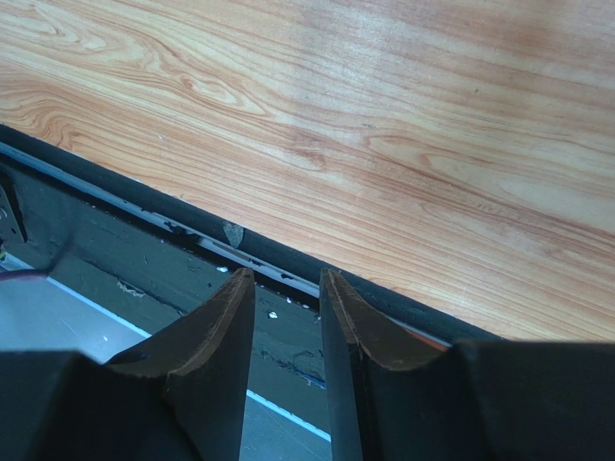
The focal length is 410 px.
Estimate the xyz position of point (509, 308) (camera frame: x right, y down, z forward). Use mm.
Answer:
(90, 35, 188)

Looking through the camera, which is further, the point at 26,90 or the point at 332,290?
the point at 26,90

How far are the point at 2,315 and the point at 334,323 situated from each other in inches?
23.52

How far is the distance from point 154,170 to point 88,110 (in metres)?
0.054

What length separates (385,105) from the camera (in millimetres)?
162

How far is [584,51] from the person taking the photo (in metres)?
0.127

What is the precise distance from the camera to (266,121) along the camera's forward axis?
189mm

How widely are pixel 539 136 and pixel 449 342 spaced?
4.92 inches

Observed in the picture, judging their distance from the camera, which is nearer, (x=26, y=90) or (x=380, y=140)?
(x=380, y=140)

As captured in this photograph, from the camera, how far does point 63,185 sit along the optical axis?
0.999ft

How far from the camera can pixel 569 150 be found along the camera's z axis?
14.3cm

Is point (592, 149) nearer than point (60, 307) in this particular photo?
Yes

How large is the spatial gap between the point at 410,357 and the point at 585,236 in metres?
0.122

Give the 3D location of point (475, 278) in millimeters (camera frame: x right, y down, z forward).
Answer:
(74, 21, 187)

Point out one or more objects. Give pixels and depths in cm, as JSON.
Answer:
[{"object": "black rail", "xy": [123, 240], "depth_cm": 29.7}]

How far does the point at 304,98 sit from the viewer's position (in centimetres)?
17.5

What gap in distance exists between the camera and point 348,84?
0.164 metres

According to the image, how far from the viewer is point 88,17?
0.201 meters
